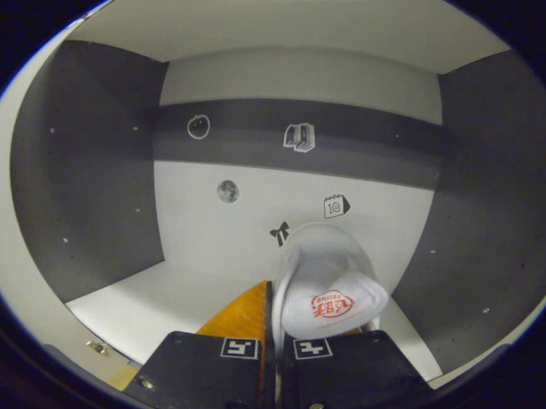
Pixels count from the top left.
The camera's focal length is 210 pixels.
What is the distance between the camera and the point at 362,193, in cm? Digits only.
28.2
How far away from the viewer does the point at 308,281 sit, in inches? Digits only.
5.0
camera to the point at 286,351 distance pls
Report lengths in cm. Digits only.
6.1
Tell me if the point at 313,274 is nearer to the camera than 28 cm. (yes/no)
Yes
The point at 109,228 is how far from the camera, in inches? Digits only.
9.5
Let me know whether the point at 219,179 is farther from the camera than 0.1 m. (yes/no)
Yes
